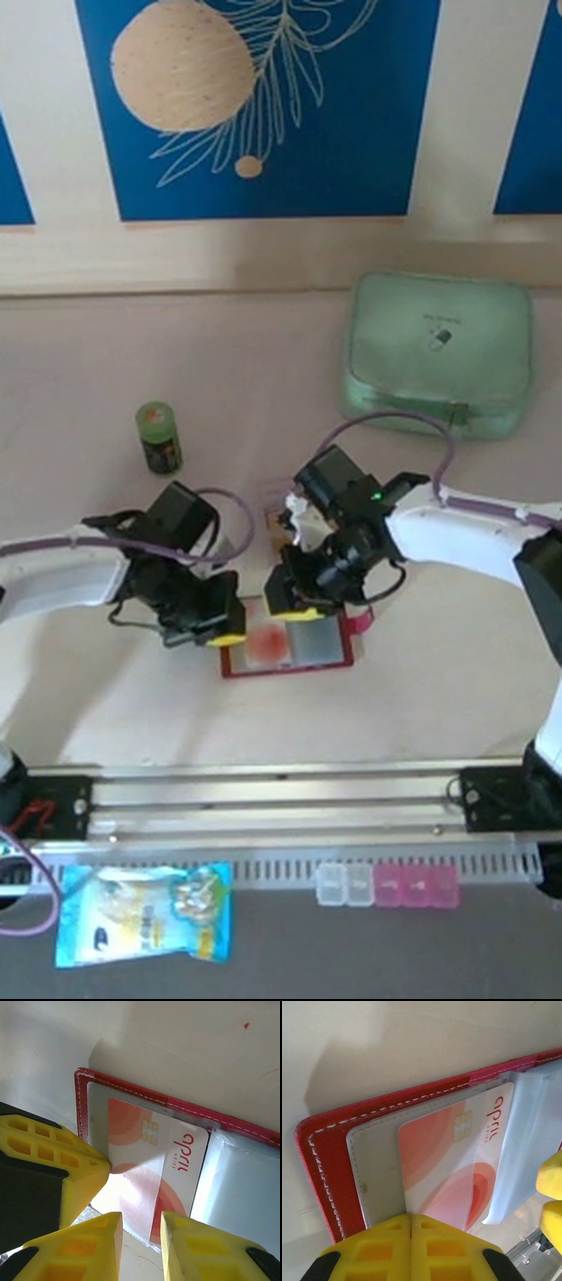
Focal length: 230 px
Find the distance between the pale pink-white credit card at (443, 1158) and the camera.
8.7 cm
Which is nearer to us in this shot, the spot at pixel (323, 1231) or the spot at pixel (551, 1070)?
The spot at pixel (323, 1231)
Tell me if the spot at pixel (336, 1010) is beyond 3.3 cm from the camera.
Yes
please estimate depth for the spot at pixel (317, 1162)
6.0 cm
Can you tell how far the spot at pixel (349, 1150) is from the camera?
6.2 cm
